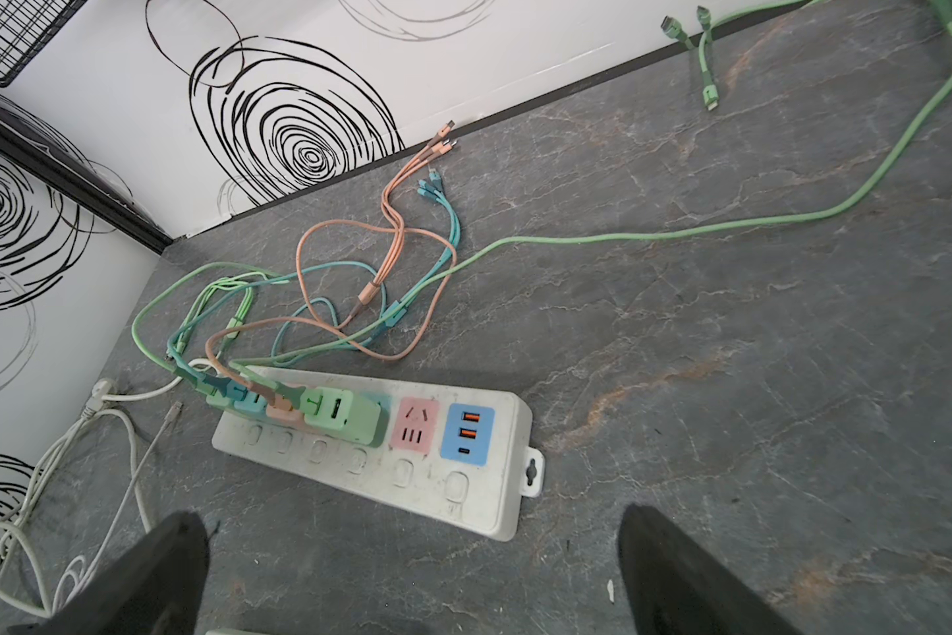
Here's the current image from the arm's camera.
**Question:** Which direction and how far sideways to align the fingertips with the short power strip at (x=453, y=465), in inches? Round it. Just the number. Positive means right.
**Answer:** +1

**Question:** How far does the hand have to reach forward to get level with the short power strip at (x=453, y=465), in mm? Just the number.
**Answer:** 137

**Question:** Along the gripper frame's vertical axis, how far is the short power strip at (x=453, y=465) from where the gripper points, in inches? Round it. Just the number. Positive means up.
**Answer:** -5

